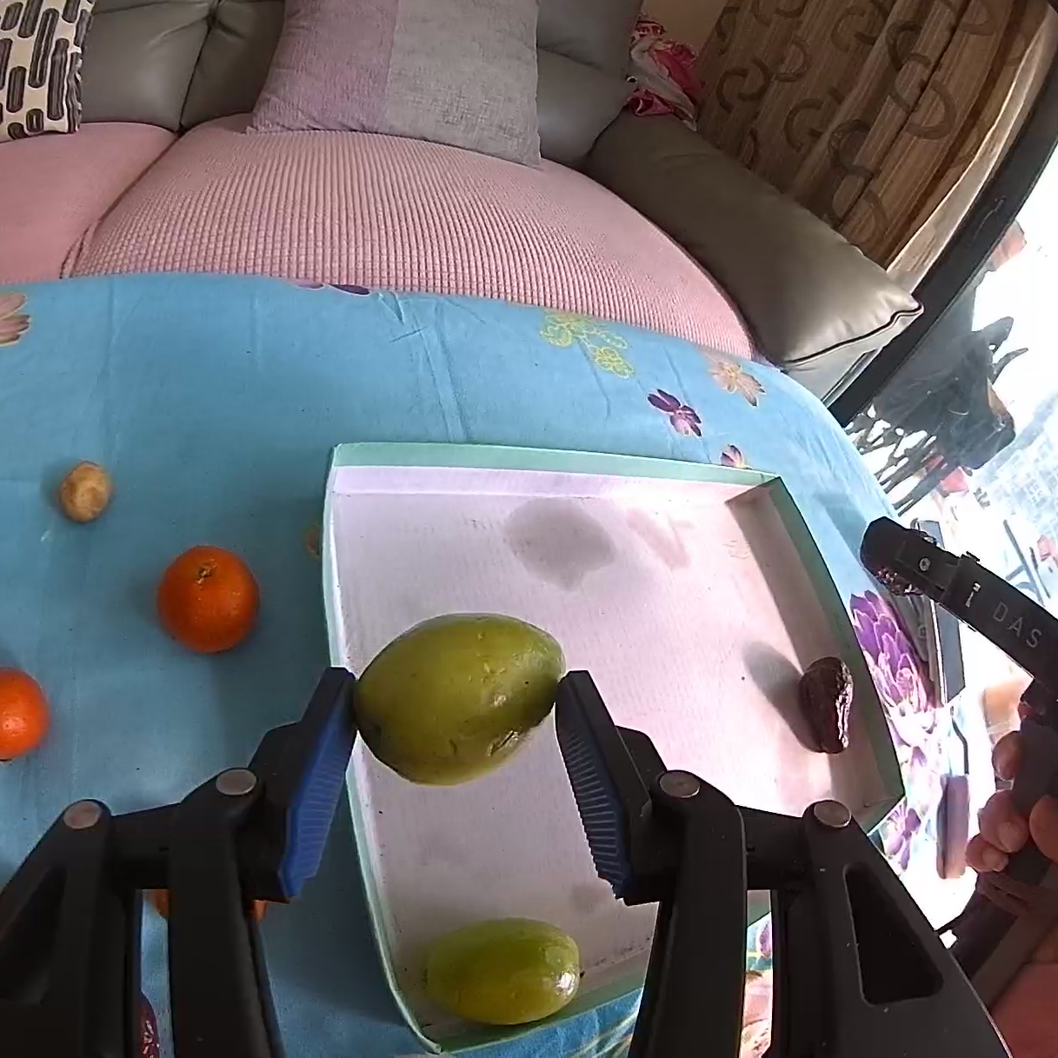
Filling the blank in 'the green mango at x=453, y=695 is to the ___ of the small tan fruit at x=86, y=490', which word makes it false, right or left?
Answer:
Left
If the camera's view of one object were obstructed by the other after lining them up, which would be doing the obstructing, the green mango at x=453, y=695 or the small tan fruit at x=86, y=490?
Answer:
The green mango
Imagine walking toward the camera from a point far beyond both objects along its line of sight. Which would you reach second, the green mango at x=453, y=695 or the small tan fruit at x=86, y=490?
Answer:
The green mango
